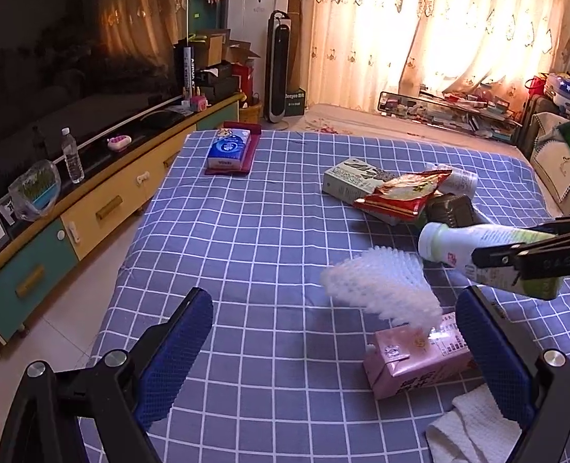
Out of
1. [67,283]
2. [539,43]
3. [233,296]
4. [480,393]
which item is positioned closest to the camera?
[480,393]

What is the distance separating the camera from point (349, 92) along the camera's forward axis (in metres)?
2.72

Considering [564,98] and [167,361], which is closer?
[167,361]

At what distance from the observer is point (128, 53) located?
141.4 centimetres

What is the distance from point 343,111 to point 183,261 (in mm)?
2481

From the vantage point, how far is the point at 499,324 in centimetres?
7.5

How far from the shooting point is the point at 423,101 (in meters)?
2.38

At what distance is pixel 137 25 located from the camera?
136.9cm

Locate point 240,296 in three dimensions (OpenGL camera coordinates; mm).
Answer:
(-44, -63, -305)

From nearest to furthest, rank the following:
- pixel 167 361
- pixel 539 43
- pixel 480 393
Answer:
1. pixel 167 361
2. pixel 480 393
3. pixel 539 43

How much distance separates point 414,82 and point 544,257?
2.87 metres

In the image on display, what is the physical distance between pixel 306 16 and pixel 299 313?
297.3 cm

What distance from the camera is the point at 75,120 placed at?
1254 millimetres

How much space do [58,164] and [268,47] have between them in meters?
1.79

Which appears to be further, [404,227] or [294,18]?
[294,18]

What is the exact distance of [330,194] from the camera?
0.44 metres

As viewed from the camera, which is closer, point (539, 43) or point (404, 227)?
point (404, 227)

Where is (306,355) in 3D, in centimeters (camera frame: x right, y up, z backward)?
(1.6, -10.5, -25.6)

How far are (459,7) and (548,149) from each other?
1.48 m

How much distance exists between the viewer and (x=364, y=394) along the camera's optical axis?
0.738 ft

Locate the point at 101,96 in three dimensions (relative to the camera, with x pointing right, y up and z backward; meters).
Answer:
(-0.995, 0.671, -1.363)

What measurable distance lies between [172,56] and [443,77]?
2.27 m

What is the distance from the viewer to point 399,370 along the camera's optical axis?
19.3 centimetres
